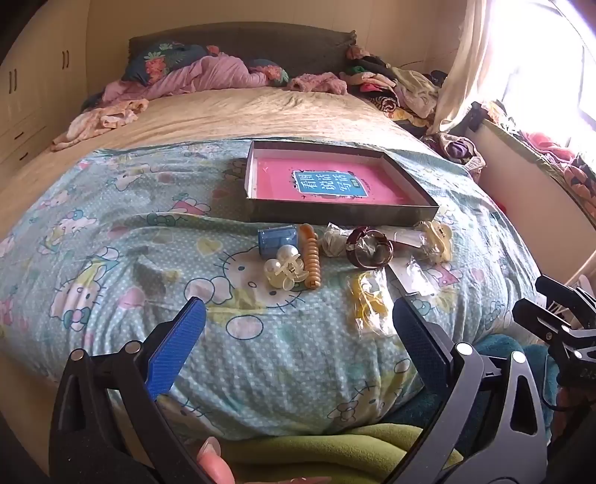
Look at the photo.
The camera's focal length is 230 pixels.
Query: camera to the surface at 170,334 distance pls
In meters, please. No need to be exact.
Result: 0.07 m
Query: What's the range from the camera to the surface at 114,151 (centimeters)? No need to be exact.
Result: 43 cm
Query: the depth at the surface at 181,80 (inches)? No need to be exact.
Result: 42 in
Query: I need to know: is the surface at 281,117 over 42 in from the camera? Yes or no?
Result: no
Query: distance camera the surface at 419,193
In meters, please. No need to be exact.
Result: 0.37 m
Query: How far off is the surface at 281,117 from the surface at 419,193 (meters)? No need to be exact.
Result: 0.55 m
